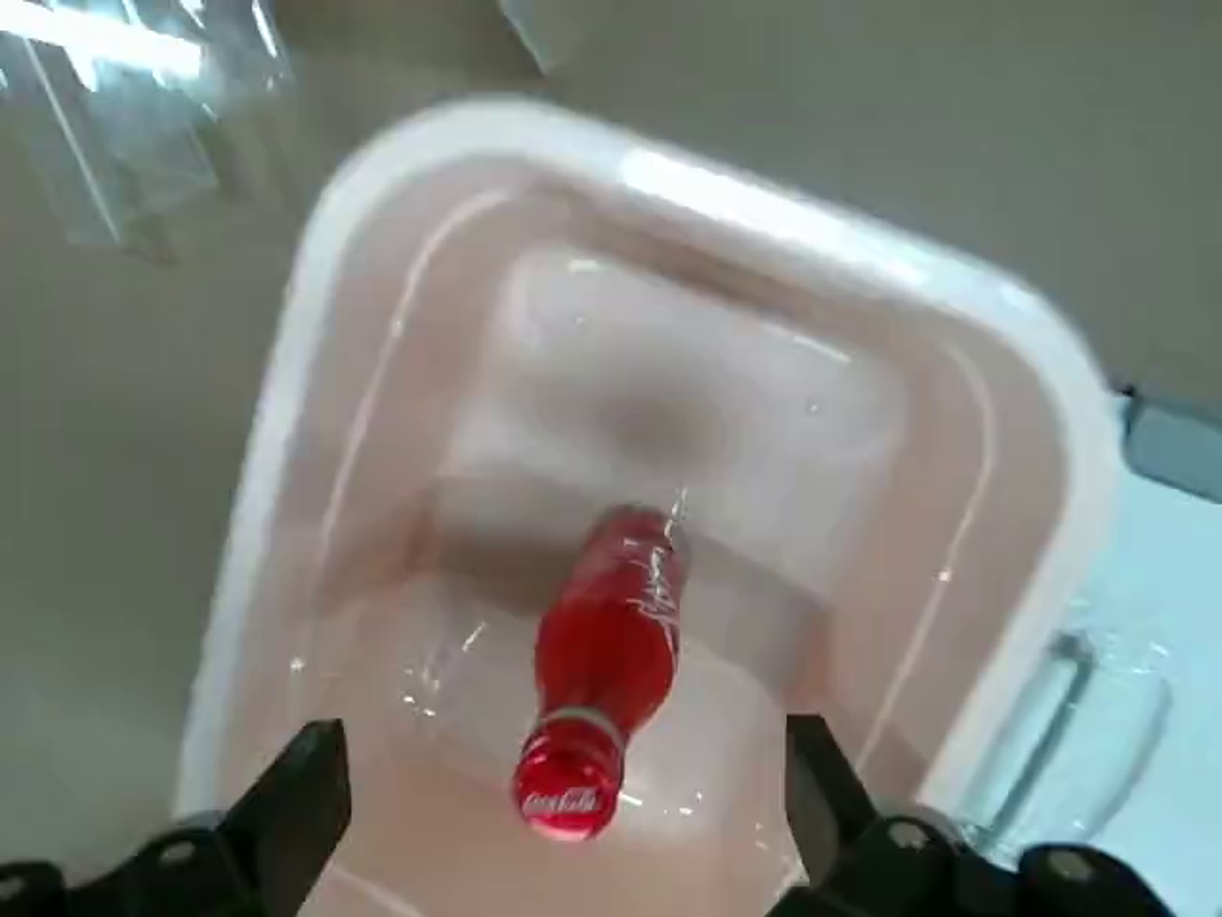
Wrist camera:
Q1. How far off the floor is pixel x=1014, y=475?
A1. 11.6 cm

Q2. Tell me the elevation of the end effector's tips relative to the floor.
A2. 21.0 cm

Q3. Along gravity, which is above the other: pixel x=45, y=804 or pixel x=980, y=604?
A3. pixel x=980, y=604

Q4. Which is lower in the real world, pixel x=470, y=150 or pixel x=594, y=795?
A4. pixel x=470, y=150

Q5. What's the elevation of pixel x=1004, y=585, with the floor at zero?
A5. 12.9 cm

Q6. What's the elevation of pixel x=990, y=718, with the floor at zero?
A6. 14.0 cm

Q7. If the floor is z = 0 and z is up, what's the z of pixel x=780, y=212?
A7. 14.1 cm

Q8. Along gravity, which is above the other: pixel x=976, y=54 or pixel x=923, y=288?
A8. pixel x=923, y=288

